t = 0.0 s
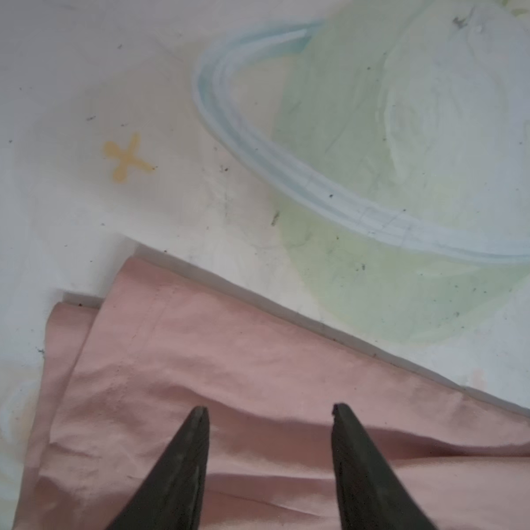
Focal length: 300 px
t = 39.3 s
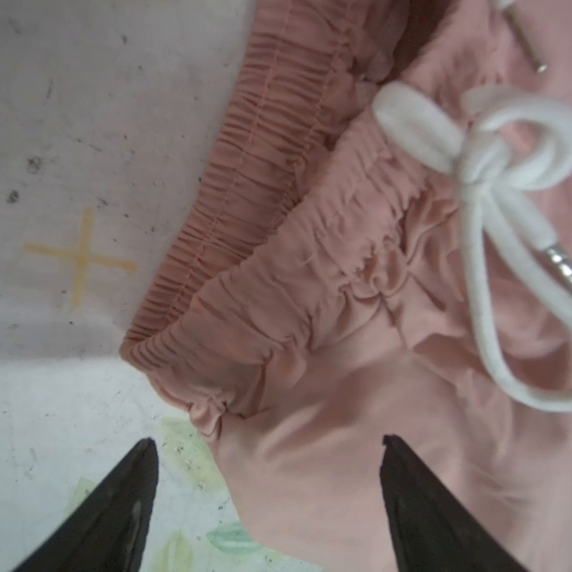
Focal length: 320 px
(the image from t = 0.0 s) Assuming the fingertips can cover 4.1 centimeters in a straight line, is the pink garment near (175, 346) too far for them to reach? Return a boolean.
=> true
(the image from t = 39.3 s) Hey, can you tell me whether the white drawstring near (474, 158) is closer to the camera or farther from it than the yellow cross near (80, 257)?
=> closer
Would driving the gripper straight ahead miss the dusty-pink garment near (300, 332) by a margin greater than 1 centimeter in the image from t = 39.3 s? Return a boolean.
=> true
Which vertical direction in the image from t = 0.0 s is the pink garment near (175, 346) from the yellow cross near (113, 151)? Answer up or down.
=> down
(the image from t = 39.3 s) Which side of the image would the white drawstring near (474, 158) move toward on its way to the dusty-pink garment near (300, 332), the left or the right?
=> left
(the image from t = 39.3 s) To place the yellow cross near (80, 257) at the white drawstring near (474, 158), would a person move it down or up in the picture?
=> up
